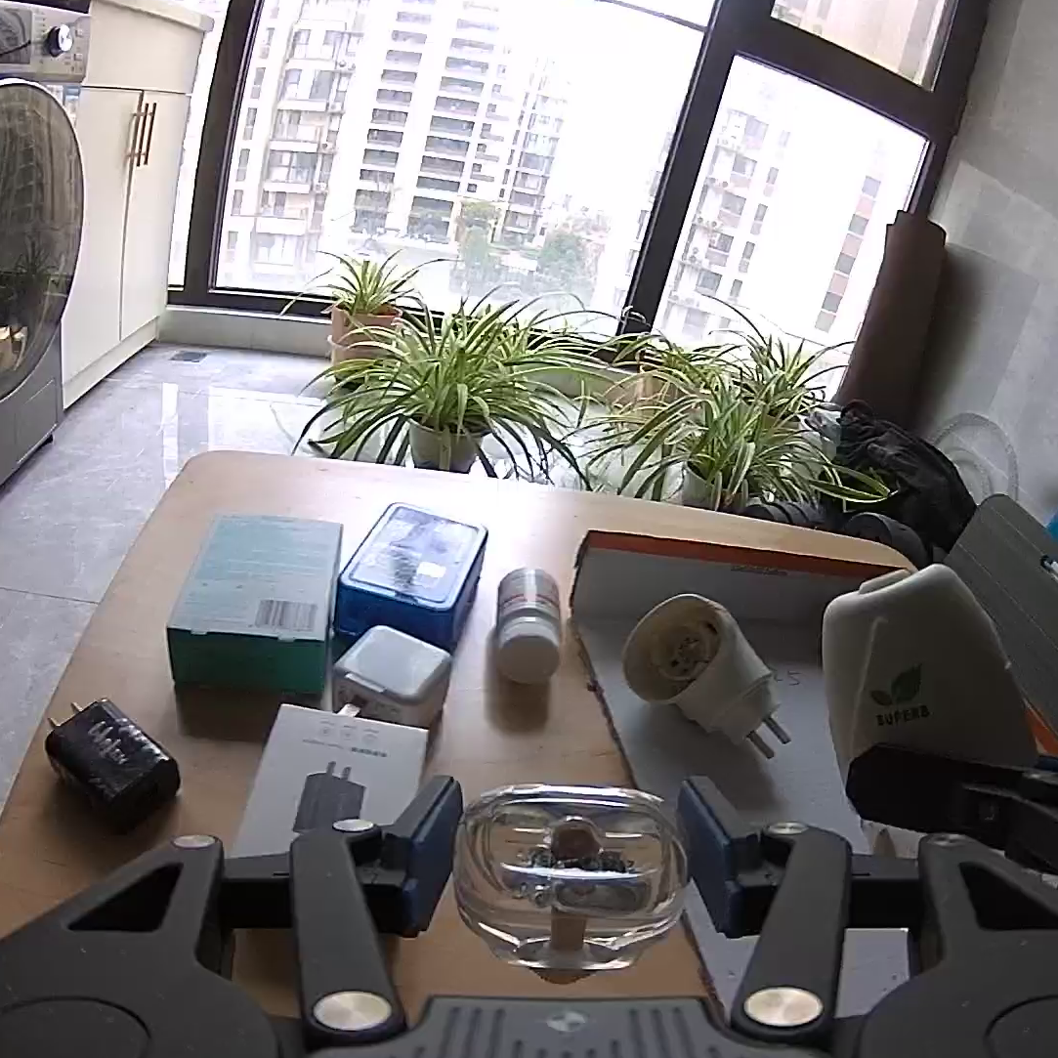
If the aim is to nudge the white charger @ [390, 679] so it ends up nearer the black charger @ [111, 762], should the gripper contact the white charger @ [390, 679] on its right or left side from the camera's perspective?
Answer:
right
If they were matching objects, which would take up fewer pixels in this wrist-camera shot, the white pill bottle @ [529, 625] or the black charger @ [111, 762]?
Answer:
the white pill bottle
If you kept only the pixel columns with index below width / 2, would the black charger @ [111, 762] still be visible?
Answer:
yes
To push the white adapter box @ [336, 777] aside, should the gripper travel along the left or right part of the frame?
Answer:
left
